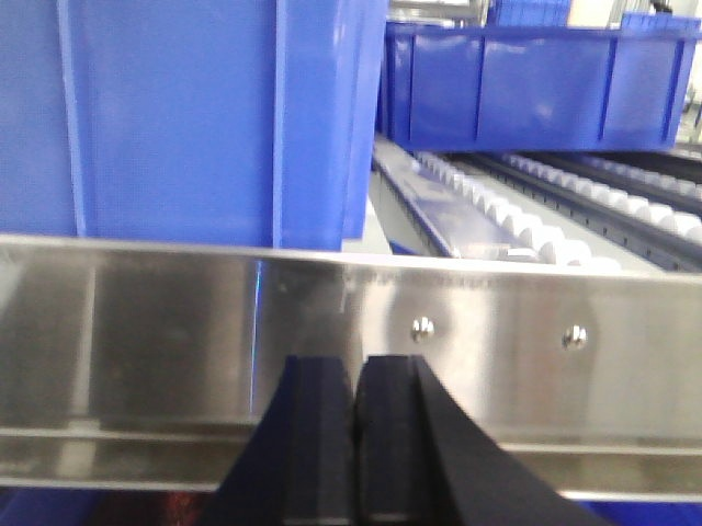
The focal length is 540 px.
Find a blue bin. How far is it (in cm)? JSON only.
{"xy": [464, 88], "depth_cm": 76.3}
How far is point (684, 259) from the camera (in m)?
0.427
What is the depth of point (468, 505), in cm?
6.4
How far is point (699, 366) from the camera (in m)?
0.219
